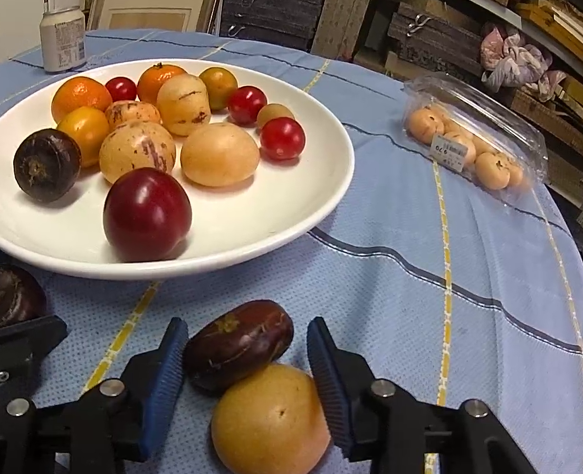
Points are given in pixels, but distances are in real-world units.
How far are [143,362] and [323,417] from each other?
0.062m

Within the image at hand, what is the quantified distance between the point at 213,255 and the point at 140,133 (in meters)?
0.090

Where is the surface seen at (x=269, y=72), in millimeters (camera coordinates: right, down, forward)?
(-23, -216, 385)

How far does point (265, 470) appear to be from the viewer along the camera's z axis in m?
0.082

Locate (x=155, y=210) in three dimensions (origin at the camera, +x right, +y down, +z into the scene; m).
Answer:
(-0.054, -0.011, 0.121)

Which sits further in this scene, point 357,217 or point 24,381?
point 357,217

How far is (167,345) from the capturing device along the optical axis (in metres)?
0.095

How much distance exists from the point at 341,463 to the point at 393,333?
2.77 inches

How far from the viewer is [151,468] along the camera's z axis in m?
0.088

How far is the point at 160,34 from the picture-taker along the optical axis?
45.9cm

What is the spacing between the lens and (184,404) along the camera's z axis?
109 millimetres

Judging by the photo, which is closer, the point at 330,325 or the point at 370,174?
the point at 330,325

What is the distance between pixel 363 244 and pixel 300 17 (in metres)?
1.203

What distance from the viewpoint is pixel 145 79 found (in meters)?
0.219

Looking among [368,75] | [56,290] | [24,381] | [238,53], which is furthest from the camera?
[368,75]

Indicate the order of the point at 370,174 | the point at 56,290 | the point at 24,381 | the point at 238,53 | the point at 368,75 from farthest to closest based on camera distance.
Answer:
the point at 368,75 > the point at 238,53 > the point at 370,174 > the point at 56,290 > the point at 24,381

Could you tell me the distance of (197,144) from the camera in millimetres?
172

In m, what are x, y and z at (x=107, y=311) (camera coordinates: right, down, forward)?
(-0.082, 0.034, 0.127)

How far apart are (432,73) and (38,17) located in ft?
4.974

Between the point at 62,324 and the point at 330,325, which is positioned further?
the point at 330,325

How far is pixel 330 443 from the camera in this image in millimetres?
110

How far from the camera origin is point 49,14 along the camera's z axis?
25.3 centimetres

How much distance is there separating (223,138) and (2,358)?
15.4cm
